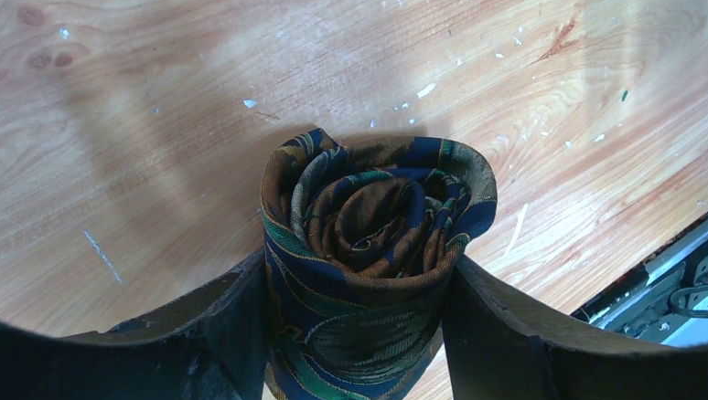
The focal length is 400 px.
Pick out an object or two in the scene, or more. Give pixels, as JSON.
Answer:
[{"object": "rolled tie", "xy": [370, 255]}]

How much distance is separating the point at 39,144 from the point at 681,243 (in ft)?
1.399

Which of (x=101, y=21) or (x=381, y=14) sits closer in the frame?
(x=101, y=21)

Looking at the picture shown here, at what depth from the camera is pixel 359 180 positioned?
13.1cm

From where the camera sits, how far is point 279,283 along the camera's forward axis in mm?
114

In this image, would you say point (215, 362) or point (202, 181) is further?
point (202, 181)

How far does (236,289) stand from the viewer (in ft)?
0.316

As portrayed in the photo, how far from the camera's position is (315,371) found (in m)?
0.118

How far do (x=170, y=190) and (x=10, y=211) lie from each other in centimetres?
4.3

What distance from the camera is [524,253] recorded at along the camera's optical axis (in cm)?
23.2

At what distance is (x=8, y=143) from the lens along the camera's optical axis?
11.0 cm

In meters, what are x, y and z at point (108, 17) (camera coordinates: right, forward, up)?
(-0.067, 0.109, 0.050)

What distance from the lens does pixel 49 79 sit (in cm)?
10.9

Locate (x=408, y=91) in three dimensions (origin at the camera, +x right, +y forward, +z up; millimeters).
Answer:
(22, 156, 43)

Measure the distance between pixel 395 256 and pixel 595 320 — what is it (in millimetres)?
278

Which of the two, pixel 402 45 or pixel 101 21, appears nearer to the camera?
pixel 101 21

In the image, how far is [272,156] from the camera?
136mm
